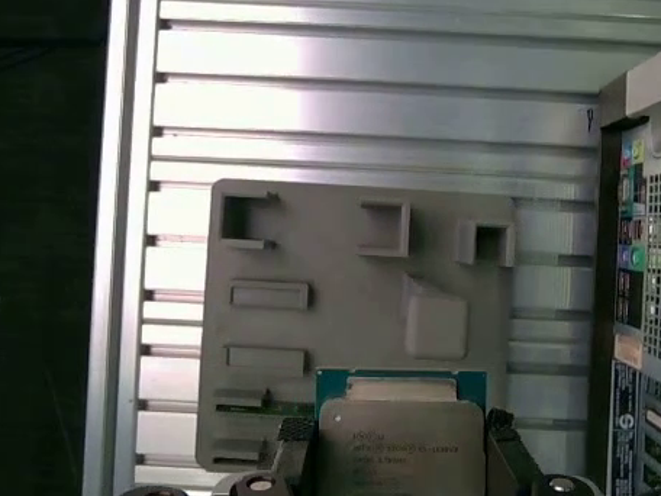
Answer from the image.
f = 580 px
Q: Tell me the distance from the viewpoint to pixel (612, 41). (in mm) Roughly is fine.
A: approx. 403 mm
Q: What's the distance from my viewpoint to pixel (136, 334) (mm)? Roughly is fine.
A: approx. 431 mm
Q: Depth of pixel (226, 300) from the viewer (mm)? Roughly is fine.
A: approx. 417 mm
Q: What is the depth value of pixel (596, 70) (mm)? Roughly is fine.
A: approx. 404 mm
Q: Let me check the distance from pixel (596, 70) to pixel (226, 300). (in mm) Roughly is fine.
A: approx. 317 mm
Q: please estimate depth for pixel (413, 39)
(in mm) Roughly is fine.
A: approx. 412 mm
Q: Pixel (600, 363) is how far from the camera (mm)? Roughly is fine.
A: approx. 395 mm
